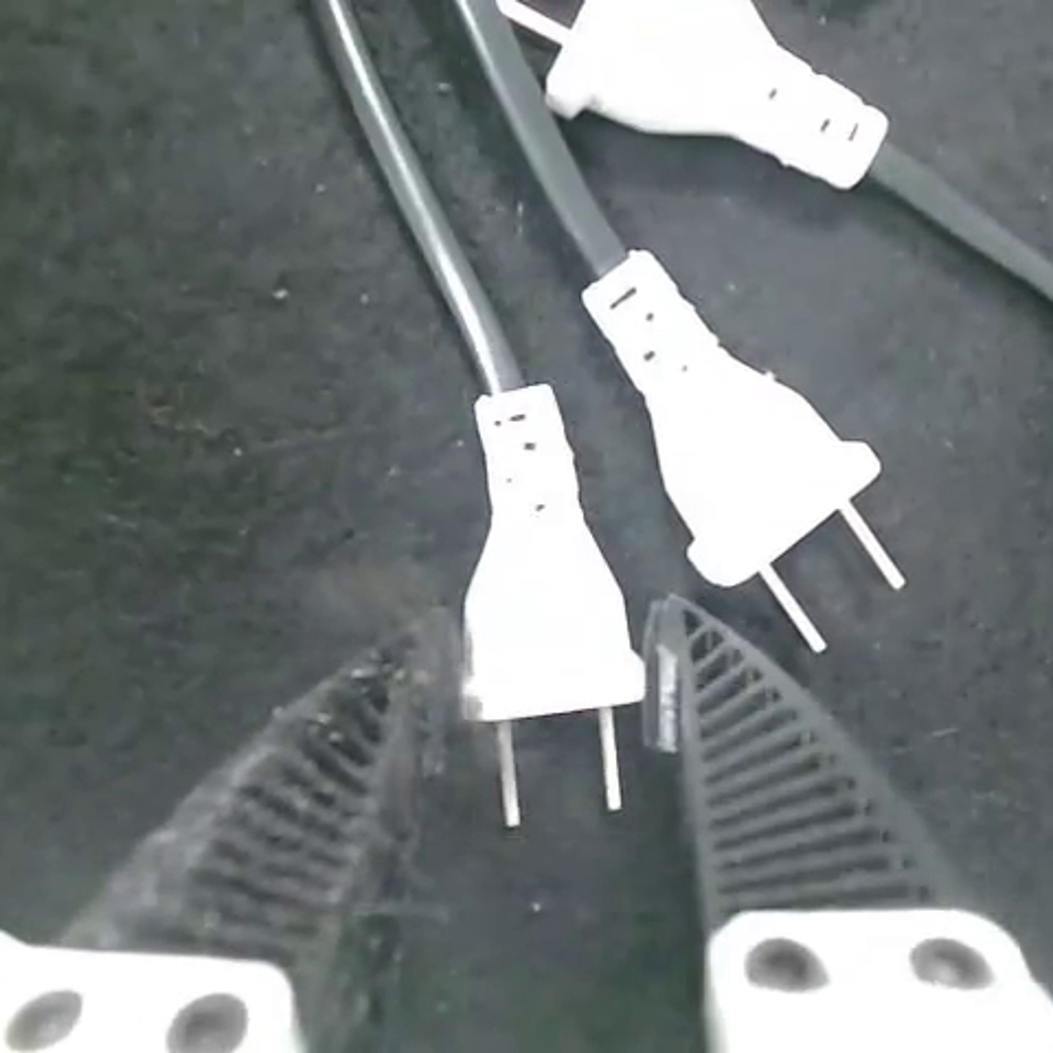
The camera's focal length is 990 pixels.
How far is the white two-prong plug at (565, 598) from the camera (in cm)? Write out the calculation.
Physical span ≈ 1.9 cm
Opposite edges: (465, 616), (620, 589)
Span in pixels = √((620 - 465)² + (616 - 589)²) = 157 px
Distance from the camera = focal length × physical span / span in pixels = 990 × 1.9 / 157 = 12.0 cm
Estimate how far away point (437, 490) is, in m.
0.126
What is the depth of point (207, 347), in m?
0.121
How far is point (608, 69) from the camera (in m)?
0.114
